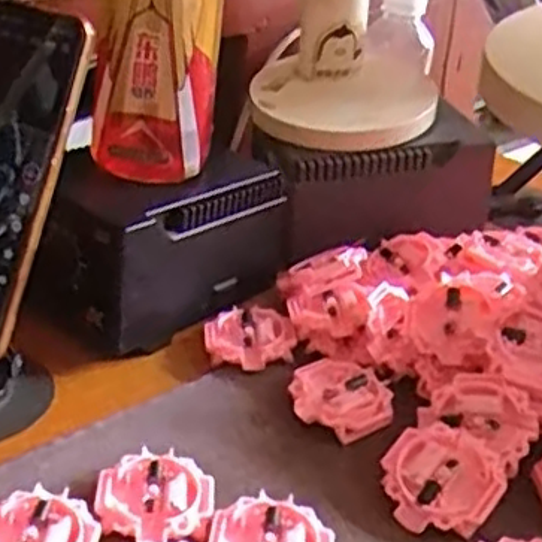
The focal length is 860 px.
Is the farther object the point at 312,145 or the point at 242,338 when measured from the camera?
the point at 312,145

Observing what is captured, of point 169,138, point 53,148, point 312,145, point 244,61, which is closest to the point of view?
point 53,148

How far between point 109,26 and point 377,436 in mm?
264

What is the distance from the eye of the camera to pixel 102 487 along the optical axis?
38.4 cm

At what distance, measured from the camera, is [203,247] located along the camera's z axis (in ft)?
1.66

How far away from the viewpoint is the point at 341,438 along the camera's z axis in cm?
44.5

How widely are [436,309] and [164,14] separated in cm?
22.0

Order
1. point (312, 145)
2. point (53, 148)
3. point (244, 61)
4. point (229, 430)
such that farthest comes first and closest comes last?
1. point (244, 61)
2. point (312, 145)
3. point (229, 430)
4. point (53, 148)

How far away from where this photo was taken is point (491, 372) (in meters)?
0.45

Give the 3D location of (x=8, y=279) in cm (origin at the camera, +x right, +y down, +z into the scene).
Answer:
(-12.3, 0.4, 39.2)

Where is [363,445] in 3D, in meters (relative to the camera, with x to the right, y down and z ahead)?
(0.047, 0.090, 0.444)

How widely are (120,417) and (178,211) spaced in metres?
0.12

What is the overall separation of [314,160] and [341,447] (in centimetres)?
21.0

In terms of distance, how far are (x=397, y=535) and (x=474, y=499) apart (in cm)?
3.8

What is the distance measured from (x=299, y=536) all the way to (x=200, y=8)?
282 millimetres

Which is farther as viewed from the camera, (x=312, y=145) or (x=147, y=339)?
(x=312, y=145)

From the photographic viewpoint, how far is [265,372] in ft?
1.60

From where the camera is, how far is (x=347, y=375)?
477 mm

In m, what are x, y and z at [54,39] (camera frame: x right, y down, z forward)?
(-0.101, -0.108, 0.394)

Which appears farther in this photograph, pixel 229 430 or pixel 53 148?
pixel 229 430

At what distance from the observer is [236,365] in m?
0.49

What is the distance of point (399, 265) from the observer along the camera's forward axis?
558mm

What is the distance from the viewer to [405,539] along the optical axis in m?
0.40
